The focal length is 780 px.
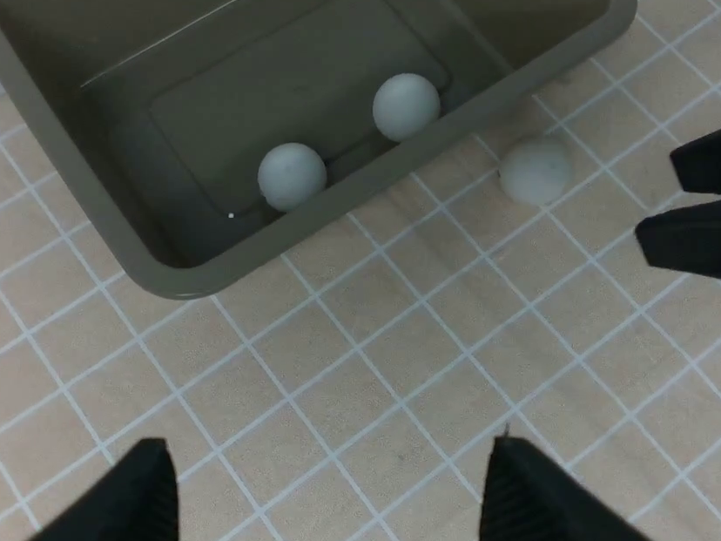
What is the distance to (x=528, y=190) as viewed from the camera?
458 millimetres

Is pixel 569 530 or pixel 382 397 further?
pixel 382 397

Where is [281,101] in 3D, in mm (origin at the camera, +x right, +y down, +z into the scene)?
(-50, -108, 503)

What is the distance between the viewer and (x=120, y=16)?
0.48 meters

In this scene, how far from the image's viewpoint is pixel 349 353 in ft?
1.45

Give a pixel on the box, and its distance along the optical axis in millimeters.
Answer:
(185, 279), 359 millimeters

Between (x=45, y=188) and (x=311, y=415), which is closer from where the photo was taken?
(x=311, y=415)

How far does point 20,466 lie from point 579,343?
31.5 cm

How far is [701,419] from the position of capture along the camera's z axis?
44.1 centimetres

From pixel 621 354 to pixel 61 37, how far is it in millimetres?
375

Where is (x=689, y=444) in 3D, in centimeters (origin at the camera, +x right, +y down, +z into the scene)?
(17.7, 9.4, 43.5)

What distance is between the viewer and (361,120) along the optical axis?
49.9 cm

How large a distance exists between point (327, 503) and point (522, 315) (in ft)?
0.51

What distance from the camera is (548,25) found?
0.48m

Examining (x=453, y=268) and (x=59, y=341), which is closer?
(x=59, y=341)

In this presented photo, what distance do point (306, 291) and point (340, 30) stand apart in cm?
18.6

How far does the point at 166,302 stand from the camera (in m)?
0.45

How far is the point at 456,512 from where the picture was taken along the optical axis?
0.41 meters
